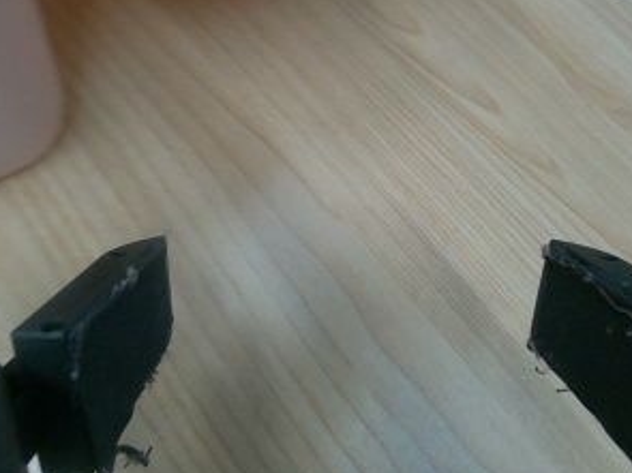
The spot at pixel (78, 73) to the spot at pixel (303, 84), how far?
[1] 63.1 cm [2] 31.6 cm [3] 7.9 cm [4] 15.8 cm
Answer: 3
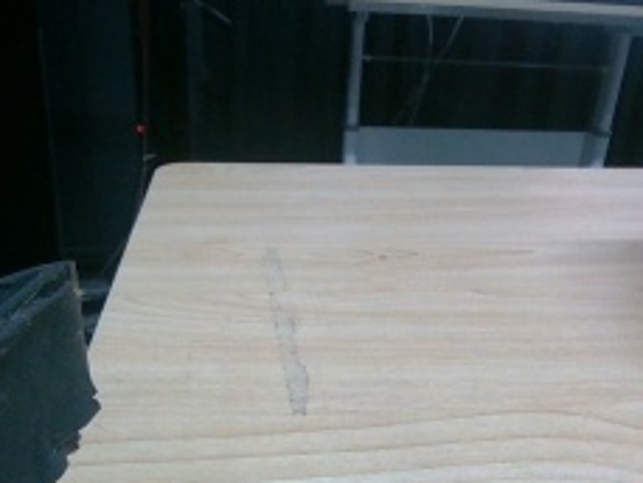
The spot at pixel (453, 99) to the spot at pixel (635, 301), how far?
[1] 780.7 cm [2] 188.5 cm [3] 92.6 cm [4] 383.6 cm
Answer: 3
